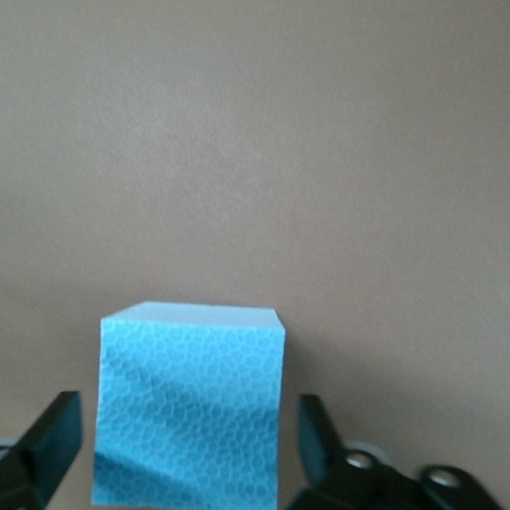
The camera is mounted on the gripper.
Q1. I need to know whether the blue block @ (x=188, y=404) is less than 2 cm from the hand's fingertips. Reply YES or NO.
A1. NO

